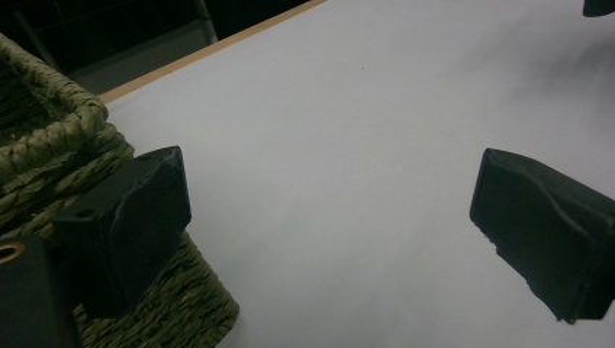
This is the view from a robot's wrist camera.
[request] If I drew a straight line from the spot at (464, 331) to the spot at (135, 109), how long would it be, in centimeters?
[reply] 38 centimetres
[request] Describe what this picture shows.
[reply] Two dark gripper fingers reach over a mostly empty white table, with part of a greenish woven basket on the left.
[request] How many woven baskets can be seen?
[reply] One
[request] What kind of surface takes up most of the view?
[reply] It is a plain white tabletop with a light brown edge.
